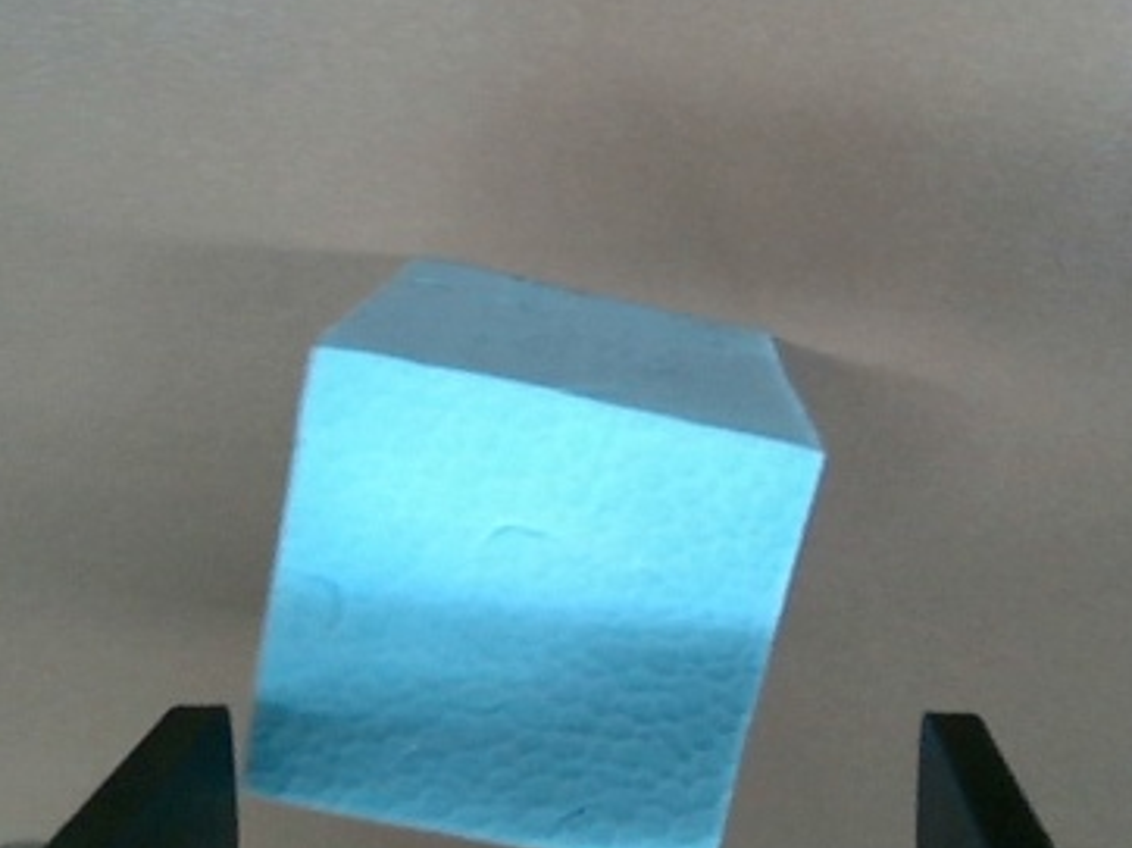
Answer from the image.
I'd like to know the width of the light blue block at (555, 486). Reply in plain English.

The light blue block at (555, 486) is roughly 6.0 centimeters across.

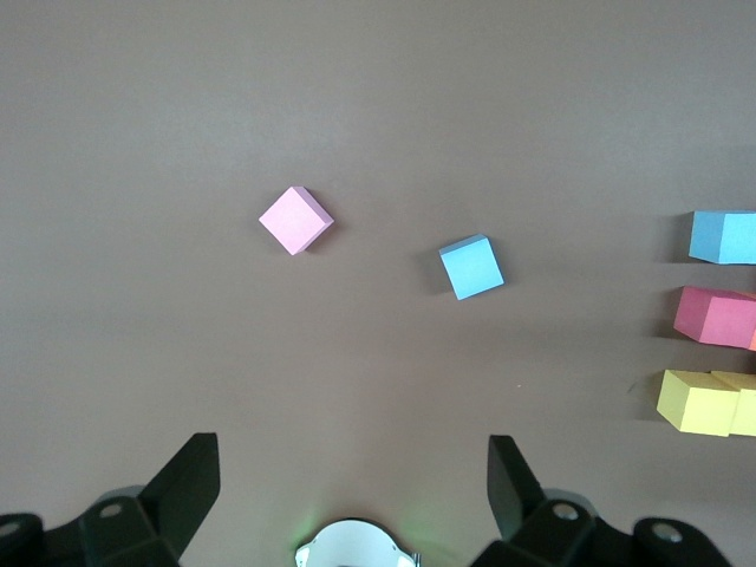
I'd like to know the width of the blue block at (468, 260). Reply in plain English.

The blue block at (468, 260) is roughly 5.8 centimeters across.

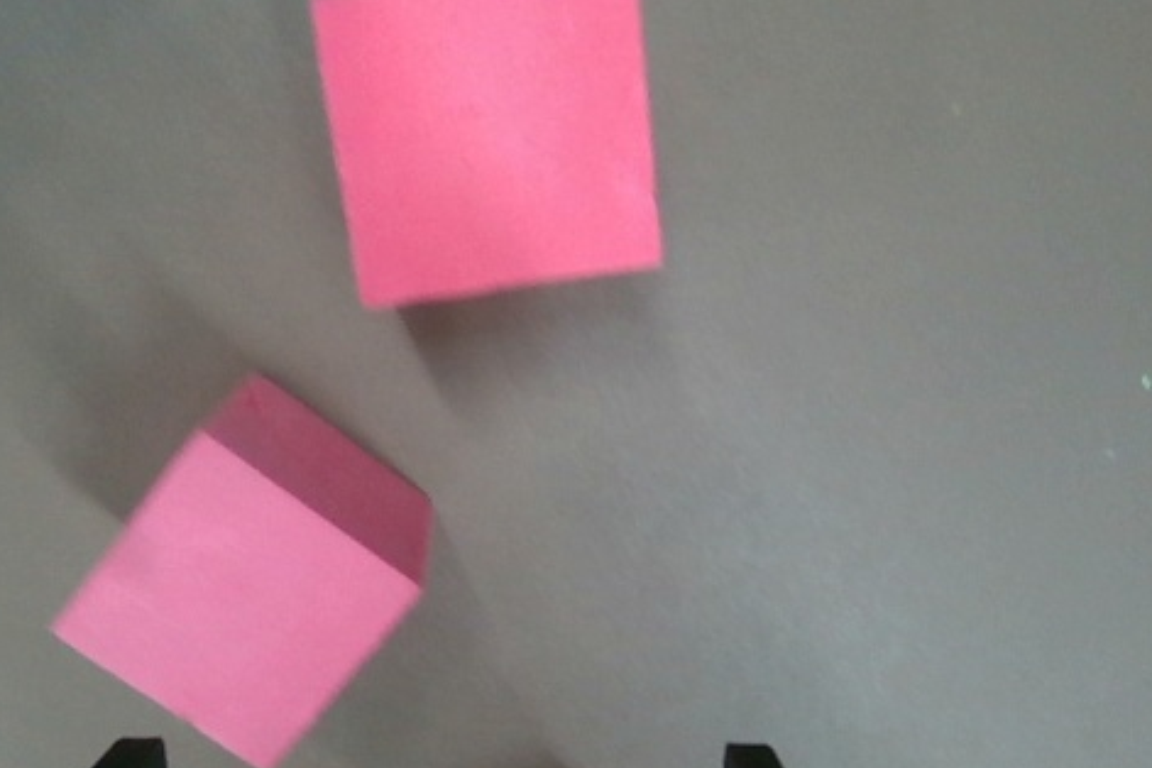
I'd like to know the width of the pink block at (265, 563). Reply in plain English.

The pink block at (265, 563) is roughly 6.0 centimeters across.

